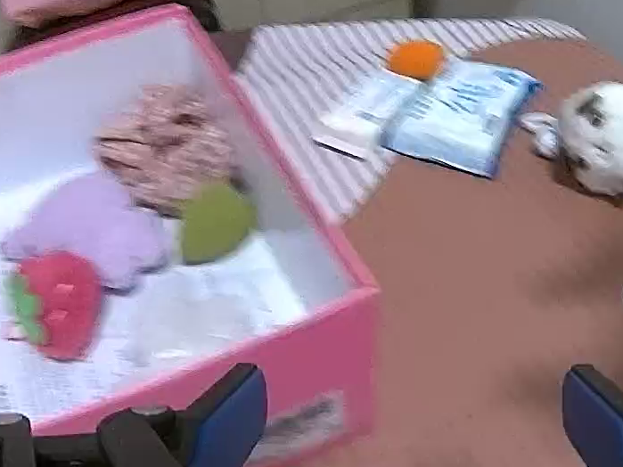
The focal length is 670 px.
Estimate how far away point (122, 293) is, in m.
0.365
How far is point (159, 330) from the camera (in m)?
0.349
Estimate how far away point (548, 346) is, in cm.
35.6
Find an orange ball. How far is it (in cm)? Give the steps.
Position in the image: (416, 60)
Opposite edges: (388, 50), (442, 65)
Apparent size = sqrt((442 - 388)^2 + (65 - 50)^2) = 56 px
Actual size: about 4.4 cm
Depth = focal length * actual size / apparent size = 670 * 4.4 / 56 = 52.6 cm
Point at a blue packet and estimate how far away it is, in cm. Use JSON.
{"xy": [459, 109], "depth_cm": 48.4}
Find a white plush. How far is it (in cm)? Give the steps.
Position in the image: (606, 135)
Opposite edges: (570, 172), (618, 82)
Apparent size = sqrt((618 - 570)^2 + (172 - 82)^2) = 102 px
Actual size: about 6.7 cm
Depth = focal length * actual size / apparent size = 670 * 6.7 / 102 = 44.0 cm
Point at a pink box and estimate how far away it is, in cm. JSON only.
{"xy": [312, 349], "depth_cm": 24.4}
